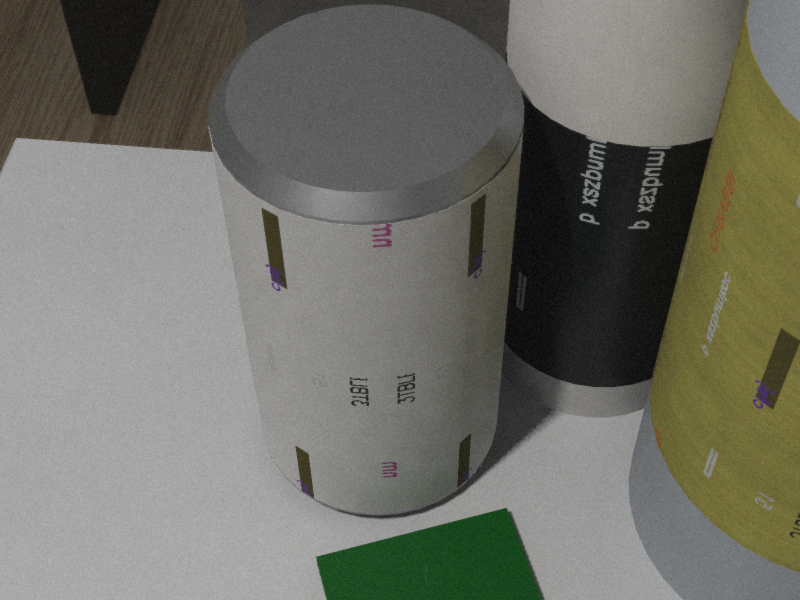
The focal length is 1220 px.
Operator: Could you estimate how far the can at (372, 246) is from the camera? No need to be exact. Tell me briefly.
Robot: Roughly 9 inches.
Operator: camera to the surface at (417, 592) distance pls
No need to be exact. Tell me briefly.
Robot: Looks like 12 inches.
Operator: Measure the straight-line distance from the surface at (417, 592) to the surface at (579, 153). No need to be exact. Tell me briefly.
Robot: Around 5 inches, point to point.
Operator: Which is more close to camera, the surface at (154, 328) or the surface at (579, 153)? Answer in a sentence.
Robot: The closer one is the surface at (579, 153).
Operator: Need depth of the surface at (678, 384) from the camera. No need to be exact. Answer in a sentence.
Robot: The depth is 11 inches.
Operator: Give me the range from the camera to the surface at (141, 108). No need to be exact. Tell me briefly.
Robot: Around 70 inches.
